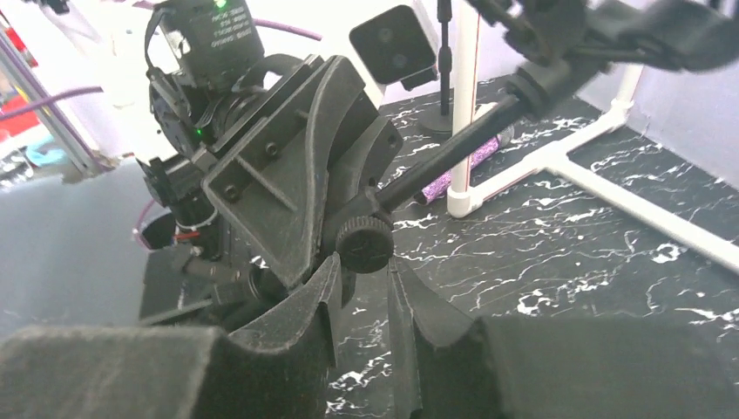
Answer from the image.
[INFO] the clamping knob @ <364, 243> depth (from camera): 14.8 cm
